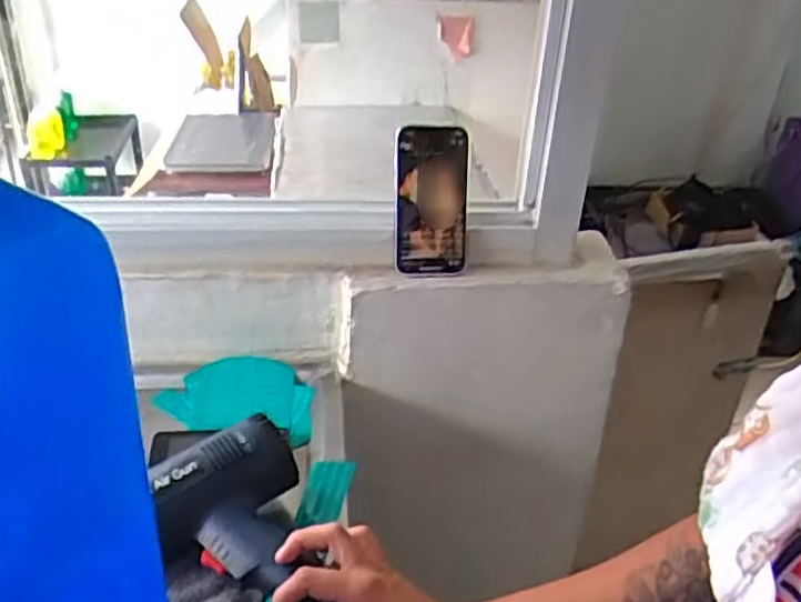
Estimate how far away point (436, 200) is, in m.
0.76
